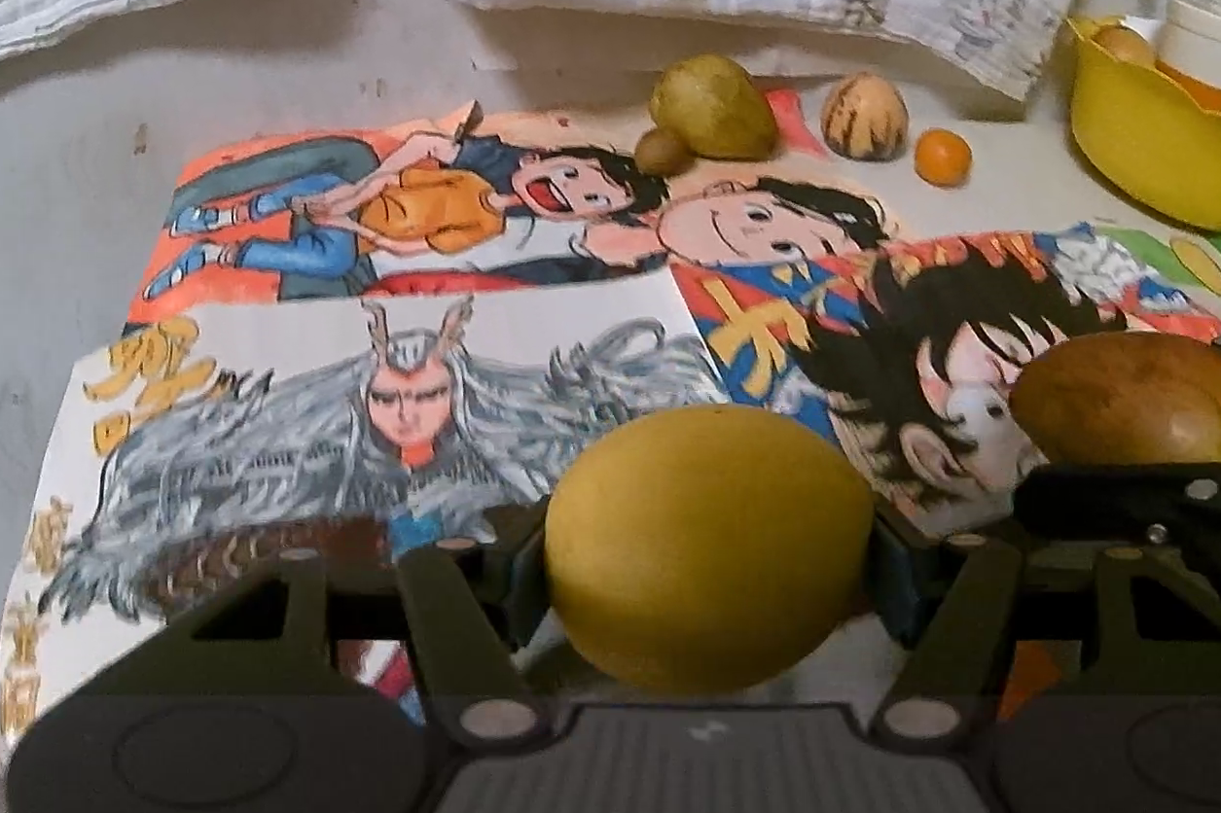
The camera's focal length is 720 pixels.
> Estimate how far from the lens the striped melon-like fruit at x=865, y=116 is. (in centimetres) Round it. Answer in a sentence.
The distance between the lens and the striped melon-like fruit at x=865, y=116 is 40 centimetres.
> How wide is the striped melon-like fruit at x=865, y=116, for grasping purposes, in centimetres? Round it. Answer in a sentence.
To grasp the striped melon-like fruit at x=865, y=116, the gripper must open about 5 centimetres.
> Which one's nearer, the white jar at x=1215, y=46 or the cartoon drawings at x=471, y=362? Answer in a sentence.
Comparing the white jar at x=1215, y=46 and the cartoon drawings at x=471, y=362, the smaller distance from the camera belongs to the cartoon drawings.
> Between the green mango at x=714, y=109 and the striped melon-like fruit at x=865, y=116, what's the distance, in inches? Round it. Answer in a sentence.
The distance from the green mango at x=714, y=109 to the striped melon-like fruit at x=865, y=116 is 4 inches.
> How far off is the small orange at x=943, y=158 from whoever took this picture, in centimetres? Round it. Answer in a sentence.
The camera sees the small orange at x=943, y=158 at a depth of 40 centimetres.
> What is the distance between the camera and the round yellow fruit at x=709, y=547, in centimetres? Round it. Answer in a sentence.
Along the camera's viewing axis, the round yellow fruit at x=709, y=547 is 11 centimetres out.
